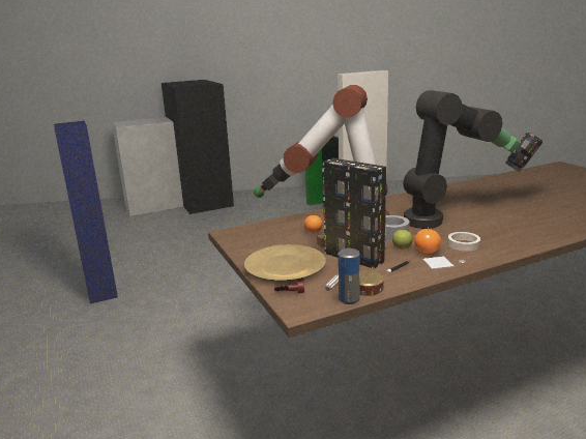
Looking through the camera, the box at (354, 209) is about 1.41 m away.
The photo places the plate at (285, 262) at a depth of 1.49 m.
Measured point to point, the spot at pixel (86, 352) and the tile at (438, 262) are 1.56 m apart.
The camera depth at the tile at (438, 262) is 1.44 m.
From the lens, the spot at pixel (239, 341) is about 2.20 m away.
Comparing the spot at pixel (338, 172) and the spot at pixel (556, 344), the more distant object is the spot at pixel (556, 344).
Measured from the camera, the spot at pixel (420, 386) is 1.87 m away.
